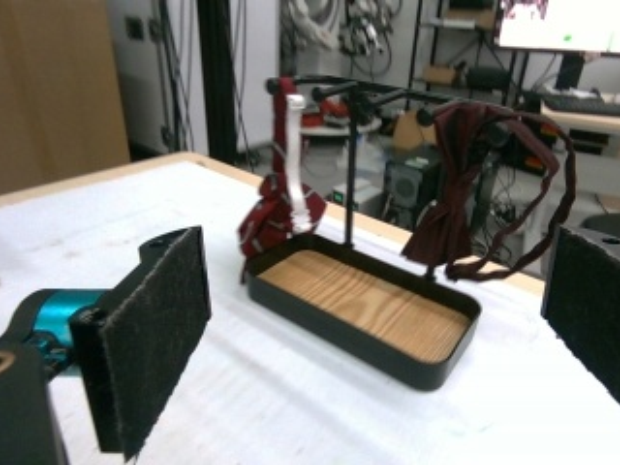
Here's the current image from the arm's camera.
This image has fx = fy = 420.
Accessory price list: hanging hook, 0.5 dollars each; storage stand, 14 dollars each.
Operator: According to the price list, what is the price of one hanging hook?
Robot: 0.5 dollars
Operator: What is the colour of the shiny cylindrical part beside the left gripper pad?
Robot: The shiny cylindrical part is teal blue.
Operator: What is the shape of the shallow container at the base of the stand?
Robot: Rectangular with rounded corners
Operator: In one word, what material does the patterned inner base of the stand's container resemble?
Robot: Wood
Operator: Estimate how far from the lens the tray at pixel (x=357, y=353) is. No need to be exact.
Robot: 1 ft.
